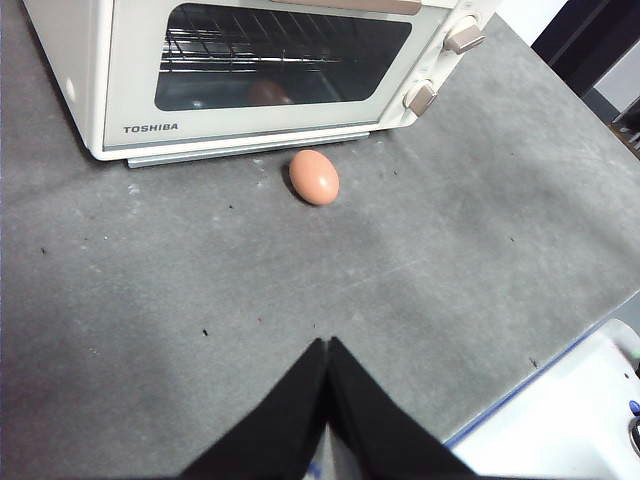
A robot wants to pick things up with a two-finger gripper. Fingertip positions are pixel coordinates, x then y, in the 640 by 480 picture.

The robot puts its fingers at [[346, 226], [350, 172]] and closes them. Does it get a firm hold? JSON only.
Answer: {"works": false, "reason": "misses"}

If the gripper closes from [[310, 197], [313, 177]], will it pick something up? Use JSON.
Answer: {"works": false, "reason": "too_narrow"}

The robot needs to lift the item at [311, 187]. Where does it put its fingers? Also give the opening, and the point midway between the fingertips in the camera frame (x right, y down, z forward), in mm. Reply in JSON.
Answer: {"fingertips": [[279, 157], [336, 215]], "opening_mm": 82, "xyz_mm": [-20, -54, 449]}

